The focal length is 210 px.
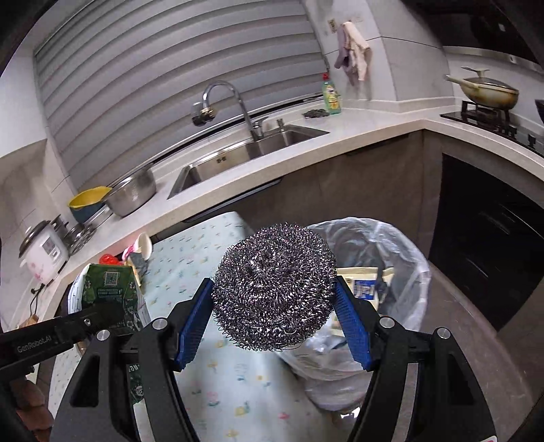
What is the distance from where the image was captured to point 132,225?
555 mm

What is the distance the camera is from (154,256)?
1.602ft

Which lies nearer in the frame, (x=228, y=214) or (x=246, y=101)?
(x=228, y=214)

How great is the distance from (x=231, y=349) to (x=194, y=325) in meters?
0.189

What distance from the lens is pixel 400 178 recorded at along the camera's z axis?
27.25 inches

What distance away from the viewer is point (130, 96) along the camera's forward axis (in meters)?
0.736

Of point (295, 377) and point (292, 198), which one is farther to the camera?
point (292, 198)

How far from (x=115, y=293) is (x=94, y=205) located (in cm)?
96.9

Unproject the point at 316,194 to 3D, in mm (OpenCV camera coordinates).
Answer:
(130, -102, 628)

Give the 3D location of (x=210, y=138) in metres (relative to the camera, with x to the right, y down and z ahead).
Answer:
(-0.323, -0.467, 0.986)

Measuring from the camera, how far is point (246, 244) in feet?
0.424

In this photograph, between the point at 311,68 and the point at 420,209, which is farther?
the point at 311,68

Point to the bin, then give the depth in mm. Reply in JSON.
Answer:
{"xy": [381, 258], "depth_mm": 338}

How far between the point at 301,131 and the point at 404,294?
0.754 m

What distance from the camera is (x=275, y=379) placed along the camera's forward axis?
0.188m

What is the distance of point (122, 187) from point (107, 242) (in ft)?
0.666

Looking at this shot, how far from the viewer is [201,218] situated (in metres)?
0.551

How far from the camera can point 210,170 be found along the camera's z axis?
959mm

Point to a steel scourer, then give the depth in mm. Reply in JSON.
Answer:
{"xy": [275, 289], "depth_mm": 96}
